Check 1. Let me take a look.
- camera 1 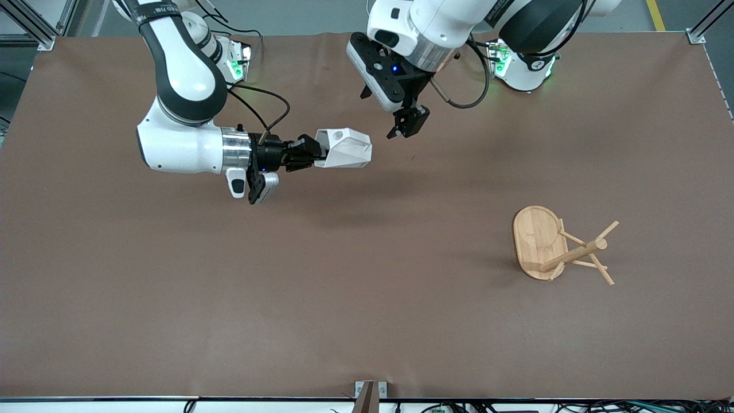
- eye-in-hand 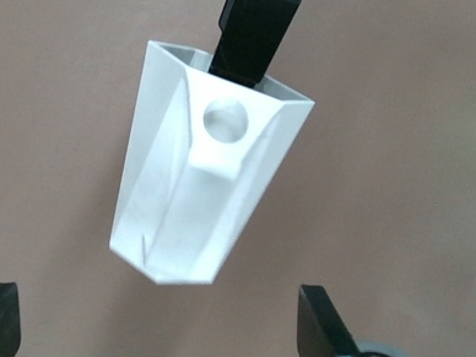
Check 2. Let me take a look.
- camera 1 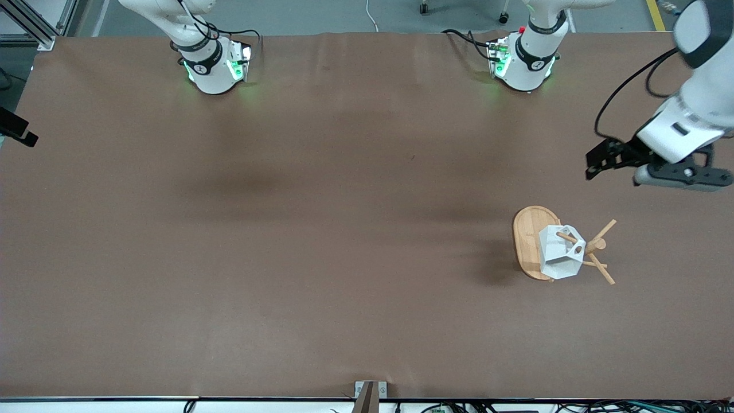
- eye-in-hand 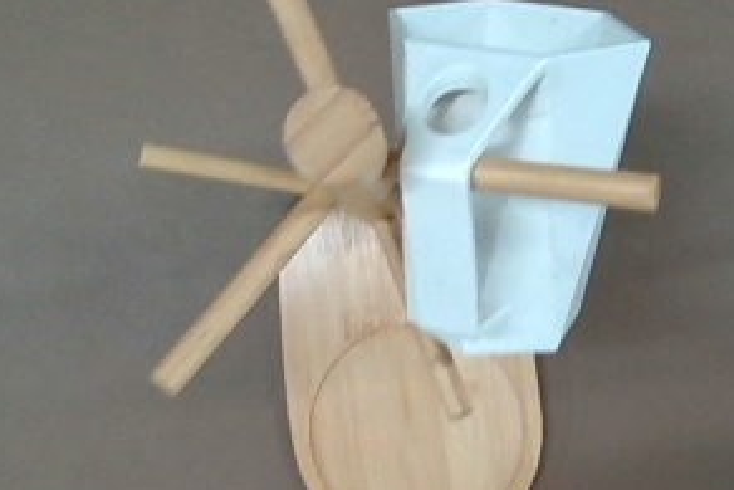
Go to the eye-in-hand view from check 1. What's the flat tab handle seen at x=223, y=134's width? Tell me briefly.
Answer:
3.6in wide.
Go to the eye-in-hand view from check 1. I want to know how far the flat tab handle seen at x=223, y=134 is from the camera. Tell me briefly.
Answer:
About 11.2in.
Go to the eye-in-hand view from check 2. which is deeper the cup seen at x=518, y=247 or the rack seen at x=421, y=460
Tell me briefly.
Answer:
Looks like the rack.
